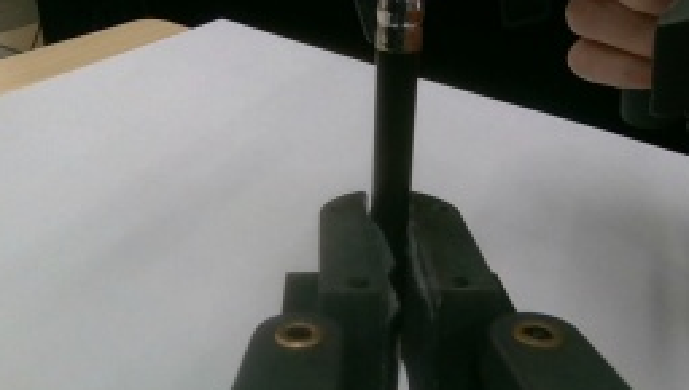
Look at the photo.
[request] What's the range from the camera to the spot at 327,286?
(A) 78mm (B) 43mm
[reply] A
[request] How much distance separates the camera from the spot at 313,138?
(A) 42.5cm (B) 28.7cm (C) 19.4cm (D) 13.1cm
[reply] A
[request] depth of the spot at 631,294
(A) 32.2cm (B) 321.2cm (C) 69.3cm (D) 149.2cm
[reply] A
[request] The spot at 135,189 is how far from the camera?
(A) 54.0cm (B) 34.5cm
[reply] B
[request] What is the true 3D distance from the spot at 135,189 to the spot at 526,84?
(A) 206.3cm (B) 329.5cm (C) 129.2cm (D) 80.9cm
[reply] D
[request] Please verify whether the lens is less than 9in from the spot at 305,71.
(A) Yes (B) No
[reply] B
